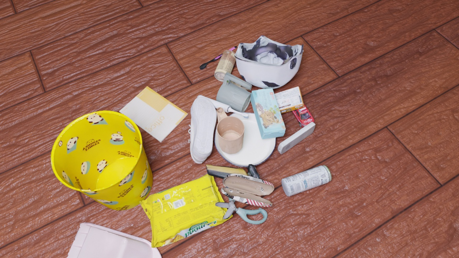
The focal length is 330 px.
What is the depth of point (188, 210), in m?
0.95
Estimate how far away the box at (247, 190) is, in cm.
96.6
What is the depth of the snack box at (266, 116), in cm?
109.6
